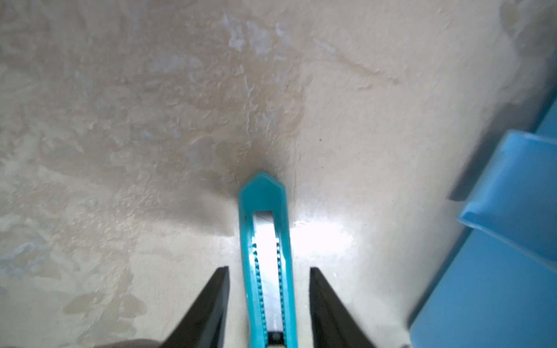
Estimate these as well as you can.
How far is it from the spot at pixel (235, 277) over to the spot at pixel (432, 199) in inches? Roughly is fine.
=> It comes to 5 in.
which is nearer, the spot at pixel (328, 47) or the spot at pixel (235, 277)
=> The spot at pixel (328, 47), by the look of it.
What distance separates the spot at pixel (309, 104) from the spot at pixel (328, 47) in inches? Roughly is fine.
=> Approximately 1 in.
What's the camera's distance to the spot at pixel (432, 199) in inches? Roughly is fine.
=> Maybe 4 in.
